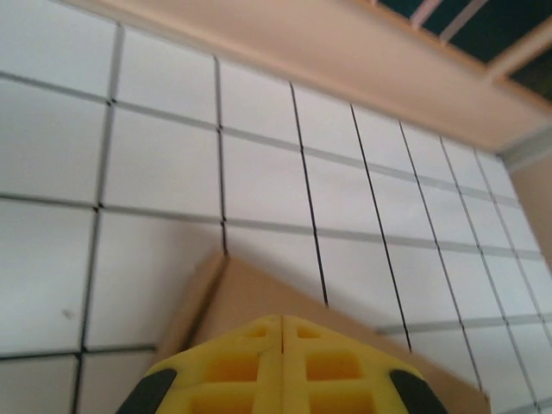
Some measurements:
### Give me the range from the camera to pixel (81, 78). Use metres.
0.288 metres.

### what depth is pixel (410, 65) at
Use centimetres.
47.4 centimetres.

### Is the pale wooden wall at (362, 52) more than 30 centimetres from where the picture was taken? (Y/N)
Y.

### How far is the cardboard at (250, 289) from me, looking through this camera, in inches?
10.5 inches.

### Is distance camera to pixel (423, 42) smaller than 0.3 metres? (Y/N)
N.

